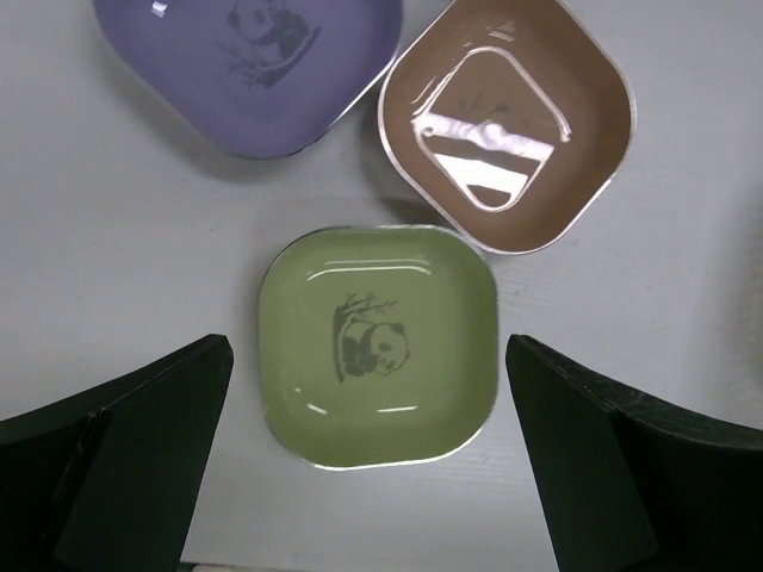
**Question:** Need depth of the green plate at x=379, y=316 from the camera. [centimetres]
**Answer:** About 30.5 centimetres.

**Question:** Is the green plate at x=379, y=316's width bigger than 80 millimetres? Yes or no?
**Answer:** Yes

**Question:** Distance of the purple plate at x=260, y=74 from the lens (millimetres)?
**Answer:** Depth: 279 millimetres.

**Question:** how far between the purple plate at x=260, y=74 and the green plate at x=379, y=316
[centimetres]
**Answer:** Roughly 16.5 centimetres in a straight line.

